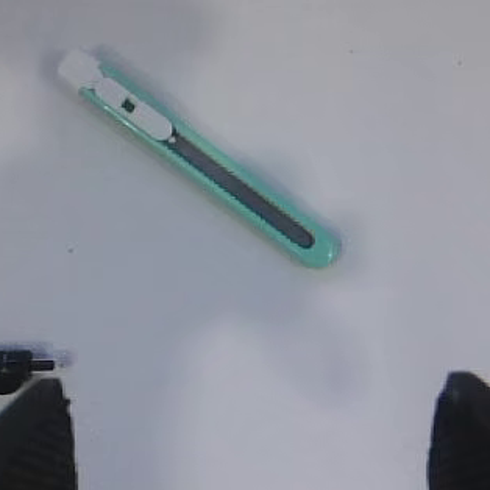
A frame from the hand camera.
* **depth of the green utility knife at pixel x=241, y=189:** 29.2 centimetres
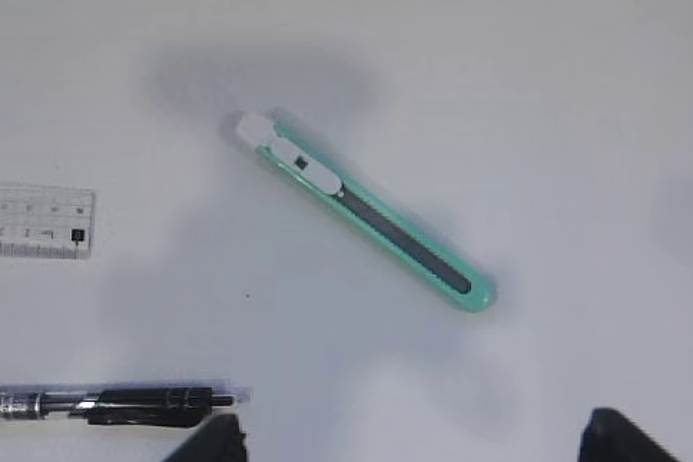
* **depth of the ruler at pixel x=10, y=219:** 29.8 centimetres
